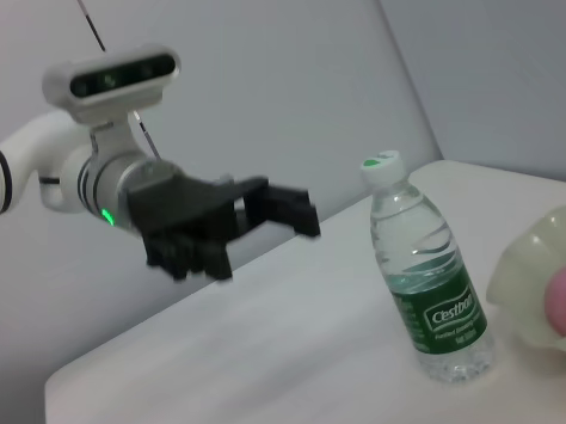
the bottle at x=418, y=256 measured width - 57 mm.
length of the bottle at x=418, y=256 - 180 mm.
